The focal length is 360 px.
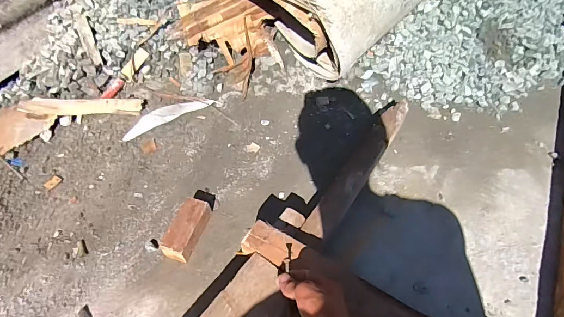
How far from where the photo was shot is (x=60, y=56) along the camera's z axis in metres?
0.948

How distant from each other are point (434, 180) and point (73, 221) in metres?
0.718

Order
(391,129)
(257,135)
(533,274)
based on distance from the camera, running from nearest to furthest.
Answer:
(533,274) < (391,129) < (257,135)

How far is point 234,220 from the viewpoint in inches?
26.93

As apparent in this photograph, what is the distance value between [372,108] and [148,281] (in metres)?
0.616

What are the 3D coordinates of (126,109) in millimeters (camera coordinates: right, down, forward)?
(-381, -121, 883)

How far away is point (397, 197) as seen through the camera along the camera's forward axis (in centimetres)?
70.2

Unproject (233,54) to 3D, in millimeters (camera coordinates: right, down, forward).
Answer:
(-125, -269, 932)

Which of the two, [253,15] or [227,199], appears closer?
[227,199]

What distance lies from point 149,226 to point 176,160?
0.537 feet

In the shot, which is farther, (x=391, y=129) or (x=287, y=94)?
(x=287, y=94)

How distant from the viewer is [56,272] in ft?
2.063

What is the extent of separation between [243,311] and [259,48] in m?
0.673

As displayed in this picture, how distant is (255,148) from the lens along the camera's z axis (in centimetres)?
79.9

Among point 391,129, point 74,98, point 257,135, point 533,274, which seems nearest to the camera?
point 533,274

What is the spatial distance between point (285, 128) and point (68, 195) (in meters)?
0.478

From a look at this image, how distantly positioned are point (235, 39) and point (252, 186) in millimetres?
402

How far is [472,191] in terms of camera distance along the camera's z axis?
71.6 cm

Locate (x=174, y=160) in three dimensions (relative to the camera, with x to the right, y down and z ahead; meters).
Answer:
(-0.236, 0.005, 0.789)

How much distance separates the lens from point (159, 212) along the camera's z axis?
701mm

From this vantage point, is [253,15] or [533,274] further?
[253,15]

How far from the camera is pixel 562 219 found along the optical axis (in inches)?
25.75

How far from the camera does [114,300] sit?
59.0 cm
